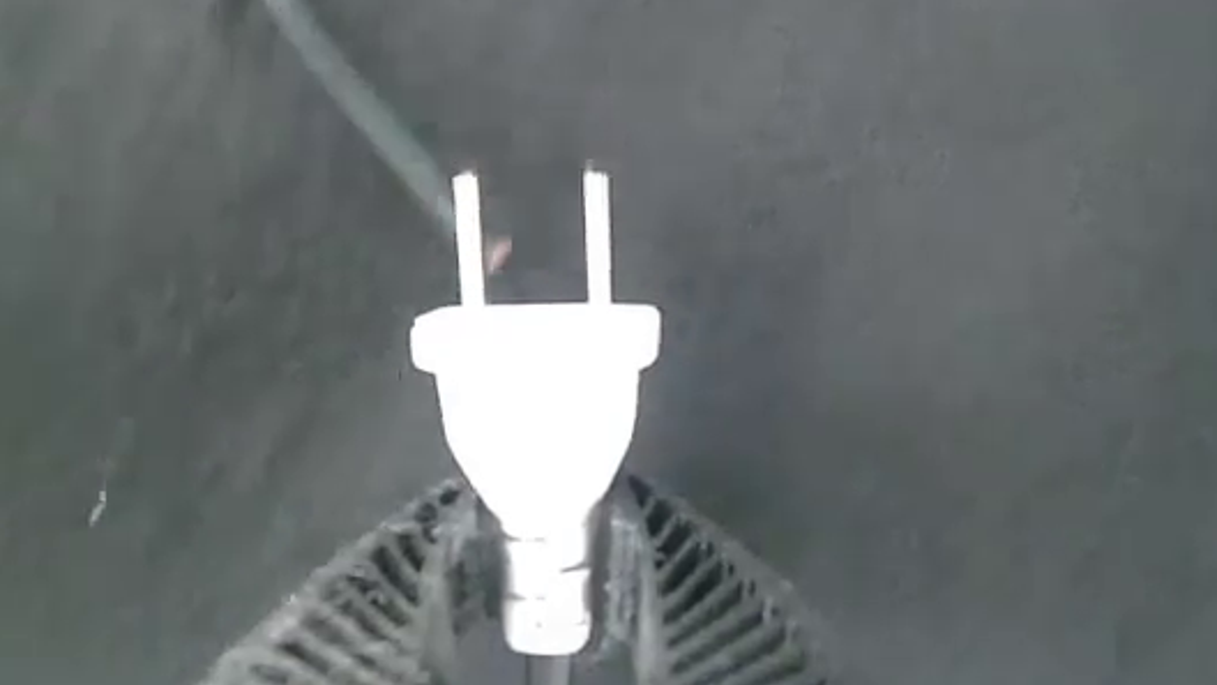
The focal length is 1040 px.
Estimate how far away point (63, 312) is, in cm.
15.6
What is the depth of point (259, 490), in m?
0.158
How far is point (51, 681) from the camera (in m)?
0.159
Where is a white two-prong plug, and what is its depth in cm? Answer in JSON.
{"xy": [538, 379], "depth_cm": 11.0}
